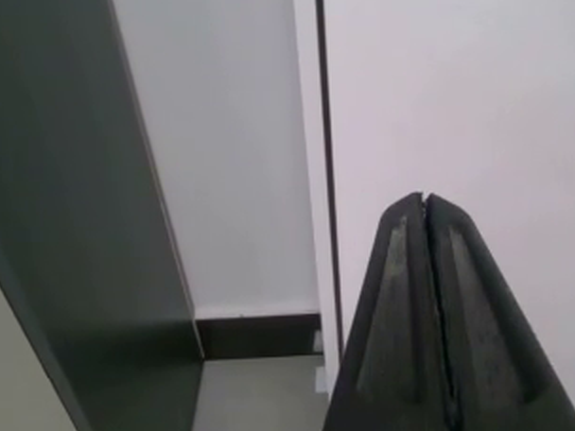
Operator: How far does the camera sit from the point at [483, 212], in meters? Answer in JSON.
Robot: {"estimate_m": 0.315}
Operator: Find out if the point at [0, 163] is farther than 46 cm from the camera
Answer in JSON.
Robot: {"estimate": false}
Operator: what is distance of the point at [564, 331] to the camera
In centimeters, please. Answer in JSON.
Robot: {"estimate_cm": 36.8}
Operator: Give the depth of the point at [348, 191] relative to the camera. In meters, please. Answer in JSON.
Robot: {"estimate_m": 0.312}
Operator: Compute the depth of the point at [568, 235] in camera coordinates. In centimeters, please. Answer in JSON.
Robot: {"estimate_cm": 32.2}
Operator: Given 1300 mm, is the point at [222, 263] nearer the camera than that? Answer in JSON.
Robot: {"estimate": true}
